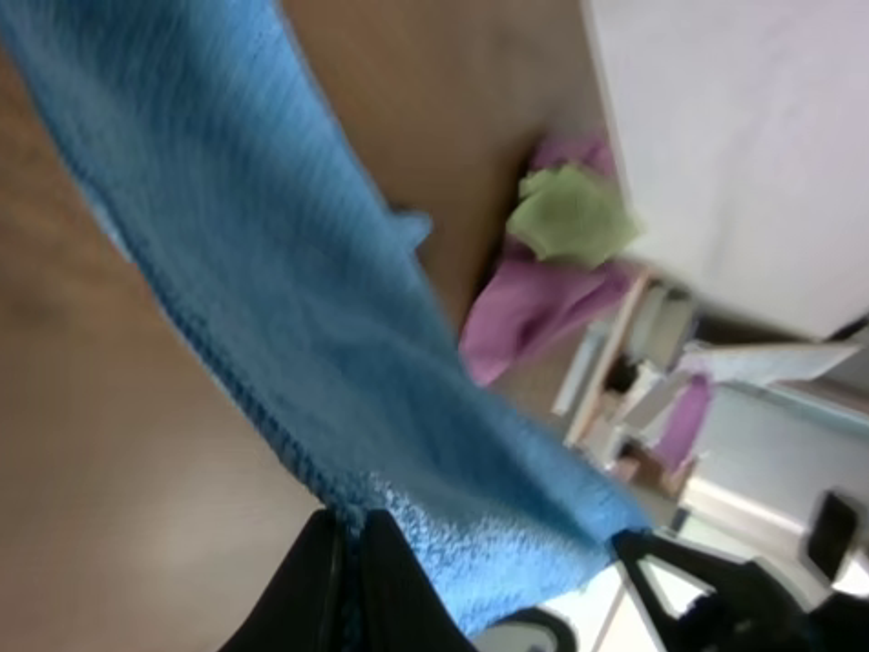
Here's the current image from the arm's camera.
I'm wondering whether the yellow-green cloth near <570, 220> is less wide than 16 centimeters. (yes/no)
yes

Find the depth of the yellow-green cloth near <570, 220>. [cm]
50.1 centimeters

